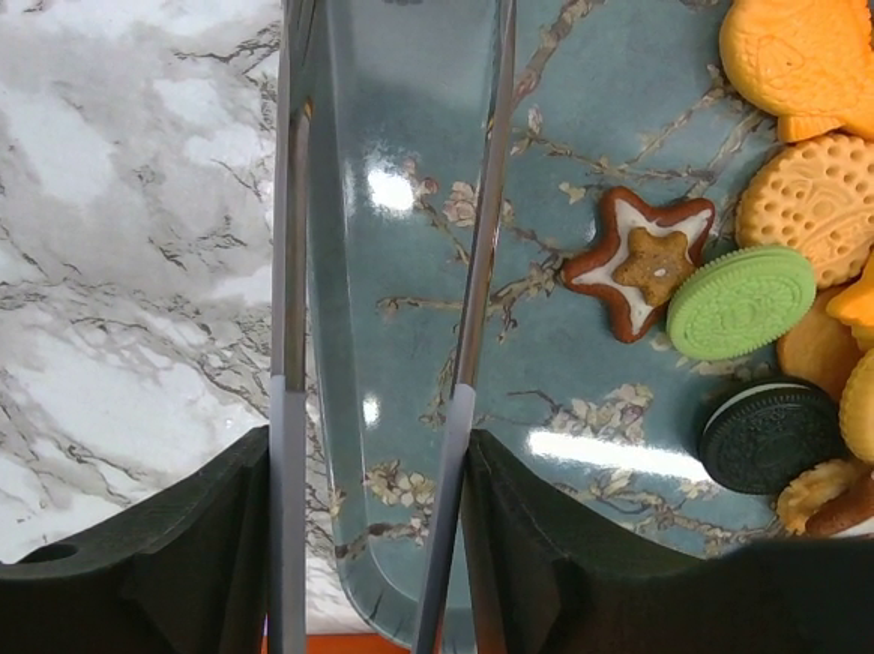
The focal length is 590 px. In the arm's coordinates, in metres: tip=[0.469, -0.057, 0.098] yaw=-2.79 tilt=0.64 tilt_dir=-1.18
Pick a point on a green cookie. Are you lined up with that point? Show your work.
Green cookie: at (748, 296)
Spot straight below the gripper: (385, 372)
Offset right in the picture ≈ 0.113 m
Offset up in the picture ≈ 0.033 m
Picture right, in the arm's axes = (cos(yaw), sin(yaw)) = (cos(-2.79), sin(-2.79)) = (-0.939, -0.344)
Picture up, in the arm's axes = (-sin(yaw), cos(yaw)) = (0.344, -0.939)
Move = offset right × picture right + offset up × picture up = 0.113 × (-0.939, -0.344) + 0.033 × (0.344, -0.939) = (-0.095, -0.070) m
New position = tip + move = (0.469, -0.057) + (-0.095, -0.070) = (0.374, -0.127) m
Length of the move = √((-0.095)² + (-0.070)²) = 0.118 m
Lined up (within 0.02 m)? 0.118 ≥ 0.02, so no
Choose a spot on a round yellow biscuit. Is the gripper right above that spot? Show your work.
Round yellow biscuit: at (808, 201)
Spot straight below the gripper: (385, 372)
Offset right in the picture ≈ 0.133 m
Offset up in the picture ≈ 0.062 m
Picture right, in the arm's axes = (cos(yaw), sin(yaw)) = (cos(-2.79), sin(-2.79)) = (-0.939, -0.344)
Picture up, in the arm's axes = (-sin(yaw), cos(yaw)) = (0.344, -0.939)
Move = offset right × picture right + offset up × picture up = 0.133 × (-0.939, -0.344) + 0.062 × (0.344, -0.939) = (-0.104, -0.104) m
New position = tip + move = (0.469, -0.057) + (-0.104, -0.104) = (0.365, -0.161) m
Length of the move = √((-0.104)² + (-0.104)²) = 0.147 m
Lined up (within 0.02 m)? 0.147 ≥ 0.02, so no
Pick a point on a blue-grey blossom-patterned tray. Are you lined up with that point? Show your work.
Blue-grey blossom-patterned tray: at (628, 104)
Spot straight below the gripper: (385, 372)
Offset right in the picture ≈ 0.080 m
Offset up in the picture ≈ 0.092 m
Picture right, in the arm's axes = (cos(yaw), sin(yaw)) = (cos(-2.79), sin(-2.79)) = (-0.939, -0.344)
Picture up, in the arm's axes = (-sin(yaw), cos(yaw)) = (0.344, -0.939)
Move = offset right × picture right + offset up × picture up = 0.080 × (-0.939, -0.344) + 0.092 × (0.344, -0.939) = (-0.043, -0.114) m
New position = tip + move = (0.469, -0.057) + (-0.043, -0.114) = (0.426, -0.171) m
Length of the move = √((-0.043)² + (-0.114)²) = 0.122 m
Lined up (within 0.02 m)? 0.122 ≥ 0.02, so no
